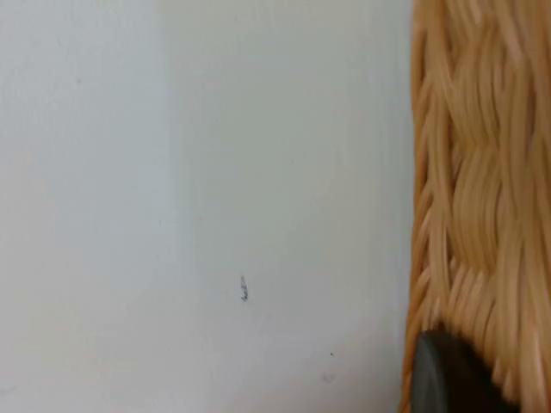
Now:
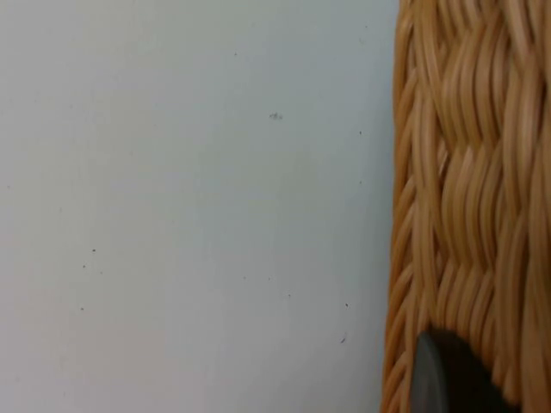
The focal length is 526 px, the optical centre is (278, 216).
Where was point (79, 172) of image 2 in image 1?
out of view
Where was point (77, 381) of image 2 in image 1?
out of view
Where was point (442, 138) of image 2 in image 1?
moved
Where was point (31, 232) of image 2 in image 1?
out of view
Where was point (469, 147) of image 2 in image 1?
moved
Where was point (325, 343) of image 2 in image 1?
out of view
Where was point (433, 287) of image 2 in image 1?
moved
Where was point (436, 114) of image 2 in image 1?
moved
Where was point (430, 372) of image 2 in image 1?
on the gripper
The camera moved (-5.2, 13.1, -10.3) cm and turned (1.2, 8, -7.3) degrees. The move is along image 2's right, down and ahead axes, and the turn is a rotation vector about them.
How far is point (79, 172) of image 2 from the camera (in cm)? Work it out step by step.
Match in image 1: out of view, so can't triangulate
Depth by eye ≈ 19.6 cm
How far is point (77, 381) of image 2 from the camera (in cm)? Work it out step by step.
Match in image 1: out of view, so can't triangulate
Depth by eye ≈ 19.9 cm
